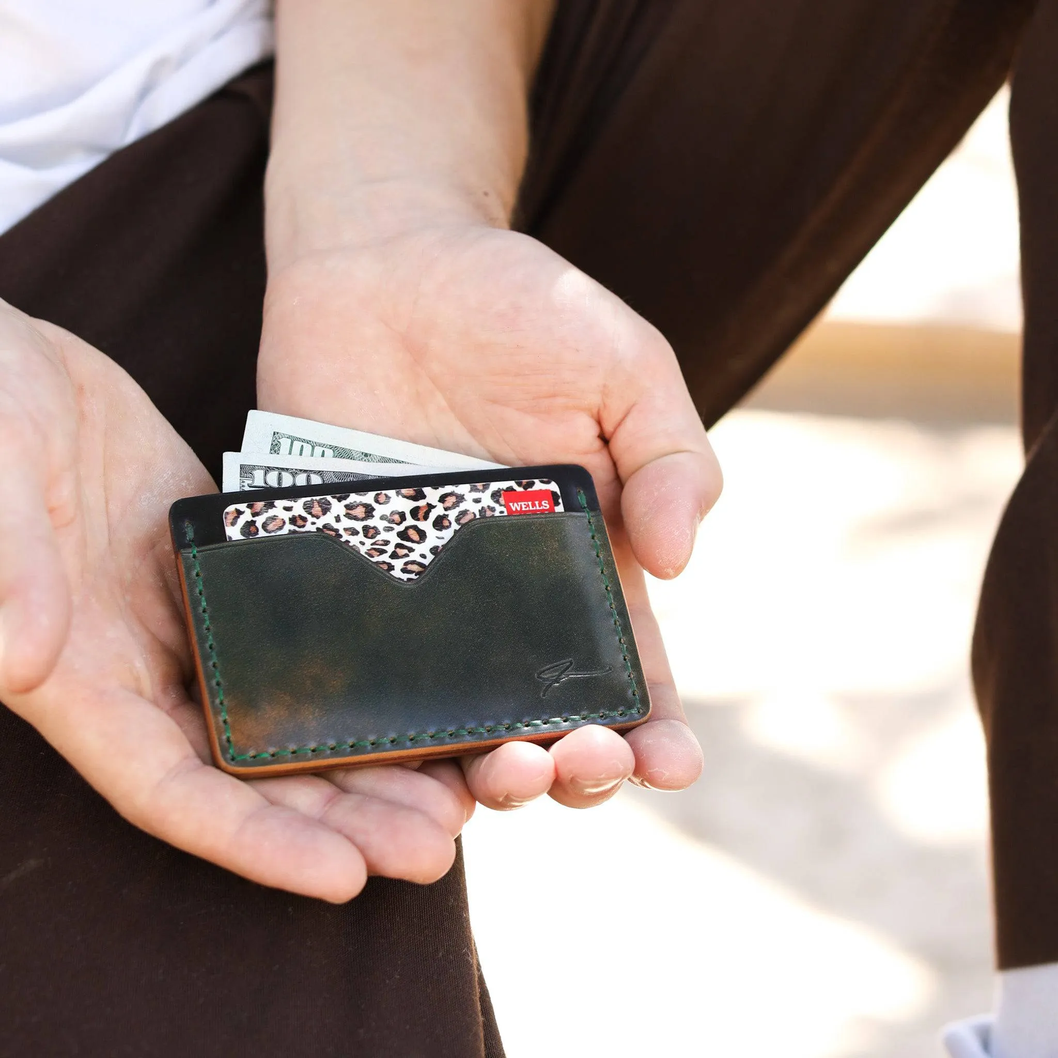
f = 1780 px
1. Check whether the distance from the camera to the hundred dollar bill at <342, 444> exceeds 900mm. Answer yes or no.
no
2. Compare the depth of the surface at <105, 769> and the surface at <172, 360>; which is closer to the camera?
Looks like the surface at <105, 769>.
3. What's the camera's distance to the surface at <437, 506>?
It's about 418mm away.
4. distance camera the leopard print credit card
Somewhere near 413mm.
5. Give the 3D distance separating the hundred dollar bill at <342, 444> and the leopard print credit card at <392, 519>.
Roughly 45mm.
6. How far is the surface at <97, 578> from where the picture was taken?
Around 380mm.
